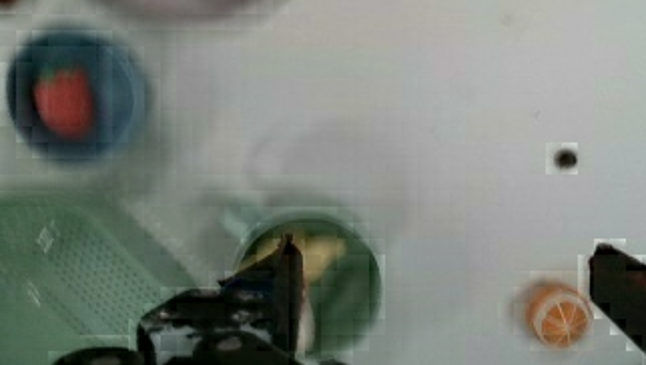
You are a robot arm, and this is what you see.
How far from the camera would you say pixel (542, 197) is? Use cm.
It's about 52.9 cm away.
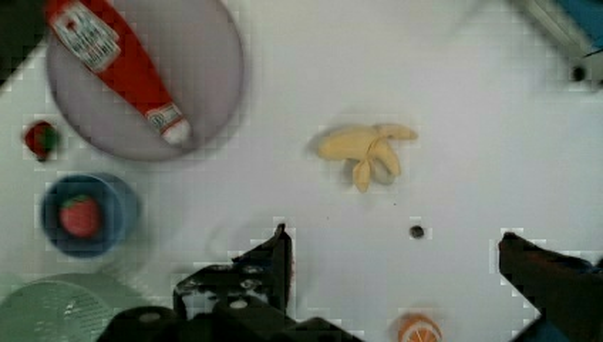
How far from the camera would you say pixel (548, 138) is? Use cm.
It's about 50.0 cm away.
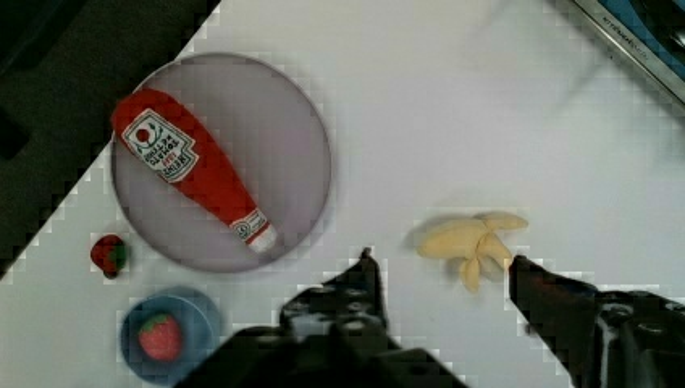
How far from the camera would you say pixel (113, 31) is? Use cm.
It's about 129.3 cm away.
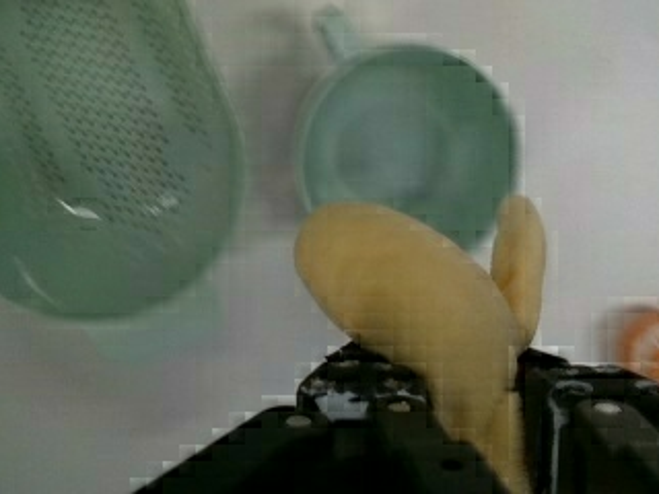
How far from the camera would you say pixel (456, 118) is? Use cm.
It's about 38.9 cm away.
